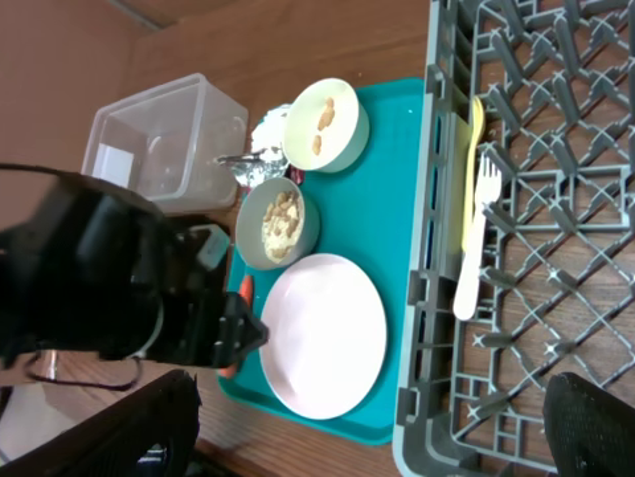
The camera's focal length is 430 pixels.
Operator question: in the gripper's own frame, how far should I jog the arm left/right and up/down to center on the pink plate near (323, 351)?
0.058 metres to the left, 0.264 metres down
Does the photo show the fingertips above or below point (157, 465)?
above
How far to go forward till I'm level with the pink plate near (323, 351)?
0.334 metres
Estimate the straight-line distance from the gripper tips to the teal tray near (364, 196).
0.437 metres
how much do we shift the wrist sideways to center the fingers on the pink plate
0.058 metres to the left
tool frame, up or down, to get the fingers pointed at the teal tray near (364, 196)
down
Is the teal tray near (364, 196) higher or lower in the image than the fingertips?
higher
